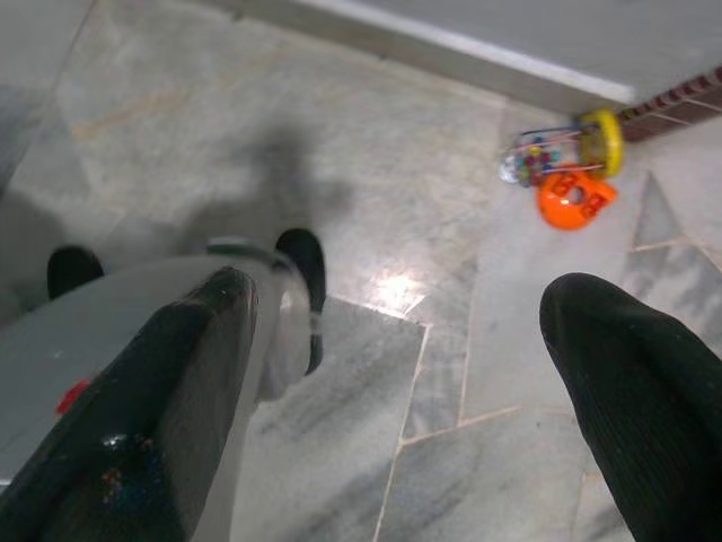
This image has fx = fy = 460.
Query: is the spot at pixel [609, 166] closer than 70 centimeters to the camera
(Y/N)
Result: Y
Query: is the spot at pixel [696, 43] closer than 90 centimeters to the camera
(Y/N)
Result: Y
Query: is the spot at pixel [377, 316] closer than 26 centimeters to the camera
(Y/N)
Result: N
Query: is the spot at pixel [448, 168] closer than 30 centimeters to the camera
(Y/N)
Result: N
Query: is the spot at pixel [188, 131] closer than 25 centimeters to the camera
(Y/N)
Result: N
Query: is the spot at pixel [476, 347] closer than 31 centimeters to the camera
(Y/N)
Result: N
